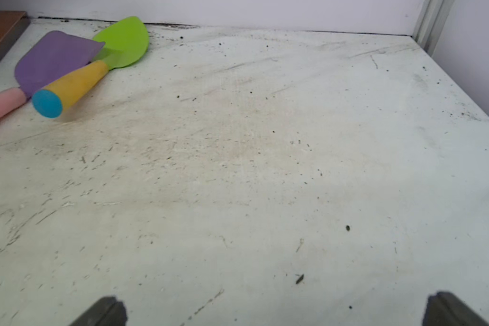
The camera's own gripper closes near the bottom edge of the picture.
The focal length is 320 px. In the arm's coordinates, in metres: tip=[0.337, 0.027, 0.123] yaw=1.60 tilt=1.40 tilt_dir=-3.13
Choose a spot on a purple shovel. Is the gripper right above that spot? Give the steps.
Purple shovel: pixel (59, 58)
Going straight down, the gripper lands: below the image
Offset right in the image ≈ -0.239 m
Offset up in the image ≈ 0.289 m
Image right, in the arm's axes = (cos(yaw), sin(yaw)) = (cos(1.60), sin(1.60)) = (-0.029, 1.000)
Image up, in the arm's axes = (-sin(yaw), cos(yaw)) = (-1.000, -0.029)
Move = offset right × image right + offset up × image up = -0.239 × (-0.029, 1.000) + 0.289 × (-1.000, -0.029) = (-0.282, -0.247) m
New position = tip + move = (0.337, 0.027) + (-0.282, -0.247) = (0.055, -0.220) m
Length of the move = √((-0.282)² + (-0.247)²) = 0.375 m
Lined up (within 0.02 m)? 0.375 ≥ 0.02, so no
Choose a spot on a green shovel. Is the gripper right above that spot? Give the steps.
Green shovel: pixel (124, 41)
Going straight down, the gripper lands: below the image
Offset right in the image ≈ -0.191 m
Offset up in the image ≈ 0.356 m
Image right, in the arm's axes = (cos(yaw), sin(yaw)) = (cos(1.60), sin(1.60)) = (-0.029, 1.000)
Image up, in the arm's axes = (-sin(yaw), cos(yaw)) = (-1.000, -0.029)
Move = offset right × image right + offset up × image up = -0.191 × (-0.029, 1.000) + 0.356 × (-1.000, -0.029) = (-0.350, -0.201) m
New position = tip + move = (0.337, 0.027) + (-0.350, -0.201) = (-0.013, -0.174) m
Length of the move = √((-0.350)² + (-0.201)²) = 0.404 m
Lined up (within 0.02 m)? 0.404 ≥ 0.02, so no
